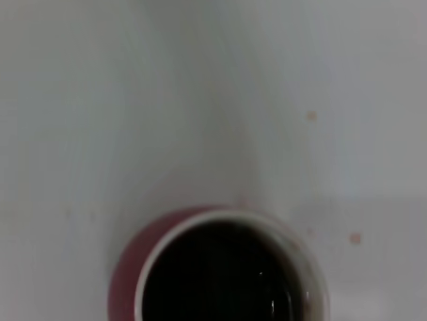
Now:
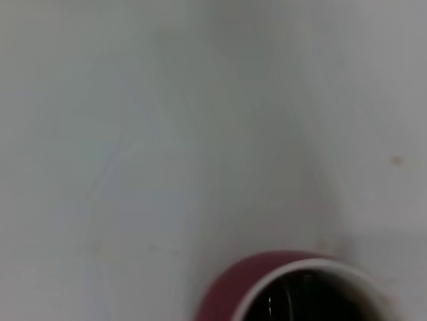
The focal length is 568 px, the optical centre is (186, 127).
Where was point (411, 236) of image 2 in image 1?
[327, 189]
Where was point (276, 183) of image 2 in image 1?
[194, 141]
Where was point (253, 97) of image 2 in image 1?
[171, 55]
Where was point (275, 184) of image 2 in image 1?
[193, 143]
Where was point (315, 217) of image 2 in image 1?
[234, 174]
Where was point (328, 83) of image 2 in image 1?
[246, 40]
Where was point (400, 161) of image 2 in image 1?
[316, 116]
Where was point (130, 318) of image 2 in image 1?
[45, 282]
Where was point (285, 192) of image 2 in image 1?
[204, 150]
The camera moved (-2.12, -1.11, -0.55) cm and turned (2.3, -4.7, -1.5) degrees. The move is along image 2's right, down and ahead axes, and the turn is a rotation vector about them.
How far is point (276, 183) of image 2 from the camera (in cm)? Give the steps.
Same point in image 1: (194, 141)
Lens distortion: small
With the camera's turn undone = (194, 141) rotated by (-2.3, 4.7, 1.5) degrees = (240, 165)
Parallax in x = 240 − 276 = -36 px
Pixels from centre = 240 − 186 = 54 px
Depth = (focal length × move right − pixels from centre × move ahead) ÷ parallax = (568 × (-2.12) − 54 × (-0.55)) ÷ (-36) = (-1204.16 − (-29.7)) ÷ (-36) = -1174.46 ÷ (-36) = 32.6 cm
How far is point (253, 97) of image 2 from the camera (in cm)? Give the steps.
Same point in image 1: (171, 55)
Lens distortion: small
With the camera's turn undone = (171, 55) rotated by (-2.3, 4.7, 1.5) degrees = (219, 78)
Parallax in x = 219 − 253 = -34 px
Pixels from centre = 219 − 186 = 33 px
Depth = (focal length × move right − pixels from centre × move ahead) ÷ parallax = (568 × (-2.12) − 33 × (-0.55)) ÷ (-34) = (-1204.16 − (-18.15)) ÷ (-34) = -1186.01 ÷ (-34) = 34.9 cm
